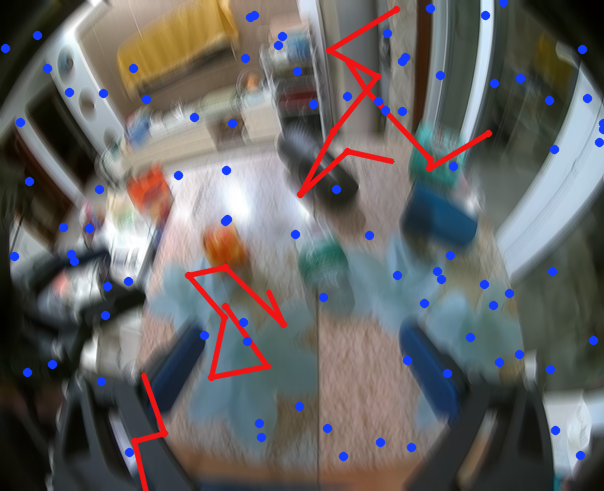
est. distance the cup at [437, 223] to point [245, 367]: 341 mm.
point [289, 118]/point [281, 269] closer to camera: Point [281, 269].
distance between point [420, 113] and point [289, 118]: 1003 mm.
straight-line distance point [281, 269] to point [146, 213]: 802 mm.
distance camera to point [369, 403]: 244 mm.
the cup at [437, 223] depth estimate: 290 mm.
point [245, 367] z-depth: 291 mm.
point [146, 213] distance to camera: 806 mm.
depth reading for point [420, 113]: 1224 mm.
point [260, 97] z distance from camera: 1440 mm.
